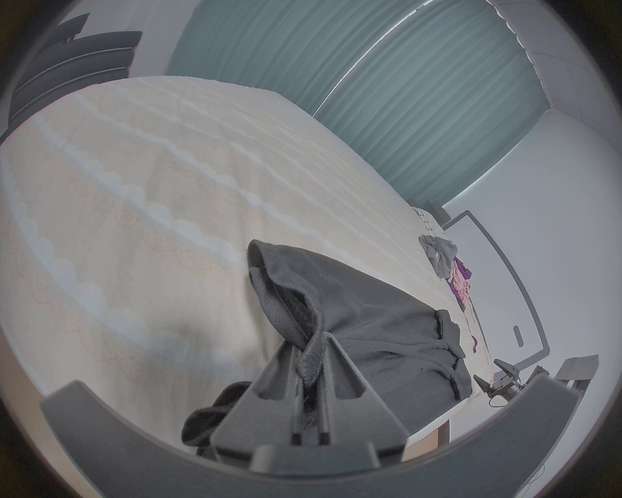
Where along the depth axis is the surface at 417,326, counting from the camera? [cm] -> 22.9cm
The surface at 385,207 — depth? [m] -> 0.570m
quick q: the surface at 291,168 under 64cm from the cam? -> yes
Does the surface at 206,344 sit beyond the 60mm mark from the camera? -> yes
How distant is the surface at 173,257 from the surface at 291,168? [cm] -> 23.1cm
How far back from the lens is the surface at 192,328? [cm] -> 8.3cm
